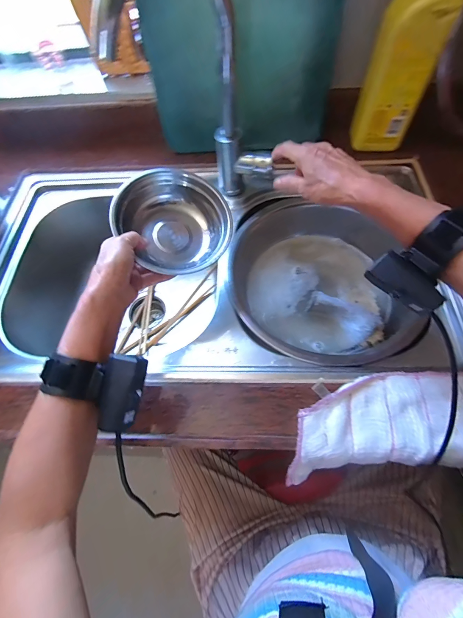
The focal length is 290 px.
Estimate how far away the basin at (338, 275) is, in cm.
49.9
